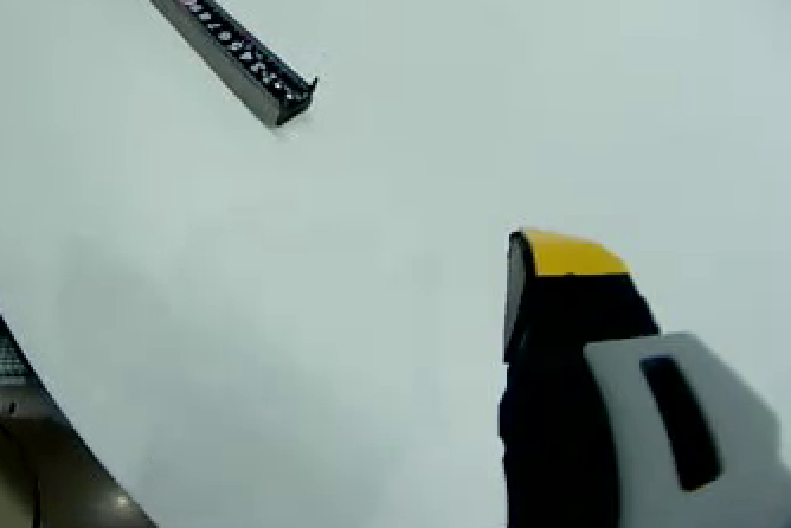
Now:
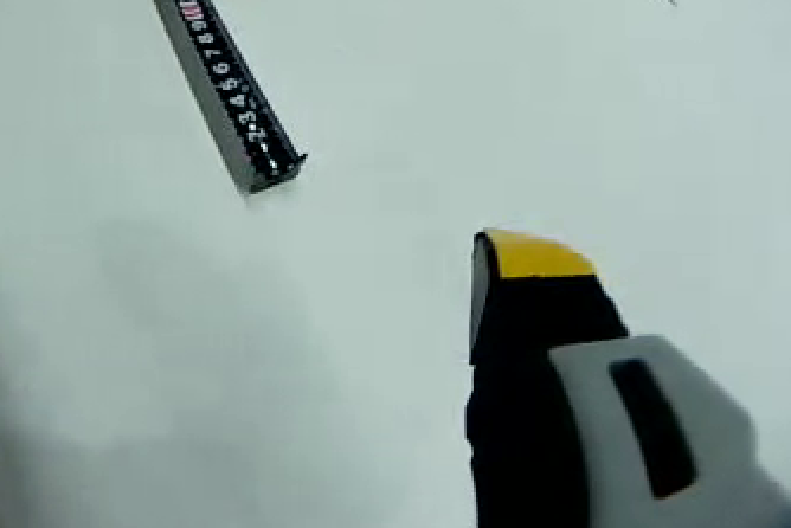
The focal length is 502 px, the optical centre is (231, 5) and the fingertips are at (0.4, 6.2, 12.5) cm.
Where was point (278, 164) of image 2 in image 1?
[291, 93]
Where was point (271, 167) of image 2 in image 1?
[287, 98]
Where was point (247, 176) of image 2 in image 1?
[270, 113]
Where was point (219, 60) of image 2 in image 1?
[221, 30]
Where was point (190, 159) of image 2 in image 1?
[213, 117]
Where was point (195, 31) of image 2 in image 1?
[195, 12]
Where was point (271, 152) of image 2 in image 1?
[284, 86]
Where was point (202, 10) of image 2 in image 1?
out of view
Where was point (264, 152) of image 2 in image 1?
[279, 89]
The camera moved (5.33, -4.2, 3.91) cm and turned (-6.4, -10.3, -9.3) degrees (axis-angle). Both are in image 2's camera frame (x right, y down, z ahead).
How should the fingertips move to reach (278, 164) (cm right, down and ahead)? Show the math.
Match in image 1: (291, 93)
Lens distortion: small
Corrected for the turn = (291, 93) rotated by (6.4, 10.3, 9.3) degrees = (373, 54)
Disparity in y = 54 - 164 = -110 px
Pixels from centre = 54 - 5 = 49 px
Depth = (focal length * move down - pixels from centre * move ahead) / disparity = (502 * (-4.2) - 49 * 3.91) / (-110) = (-2108.4 - 191.59) / (-110) = -2299.99 / (-110) = 20.9 cm
Right of the camera: about 2.0 cm
Down from the camera: about 6.9 cm
From the fingertips = (right, down, depth) - fingertips = (2.0, 6.9, 20.9) - (0.4, 6.2, 12.5) = (1.6, 0.7, 8.4) cm
Would the fingertips close on that exact spot? no
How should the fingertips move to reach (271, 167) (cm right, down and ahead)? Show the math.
Match in image 1: (287, 98)
Lens distortion: small
Corrected for the turn = (287, 98) rotated by (6.4, 10.3, 9.3) degrees = (368, 59)
Disparity in y = 59 - 167 = -108 px
Pixels from centre = 59 - 5 = 54 px
Depth = (focal length * move down - pixels from centre * move ahead) / disparity = (502 * (-4.2) - 54 * 3.91) / (-108) = (-2108.4 - 211.14) / (-108) = -2319.54 / (-108) = 21.5 cm
Right of the camera: about 1.8 cm
Down from the camera: about 7.2 cm
From the fingertips = (right, down, depth) - fingertips = (1.8, 7.2, 21.5) - (0.4, 6.2, 12.5) = (1.4, 1.0, 9.0) cm
Would the fingertips close on that exact spot? no
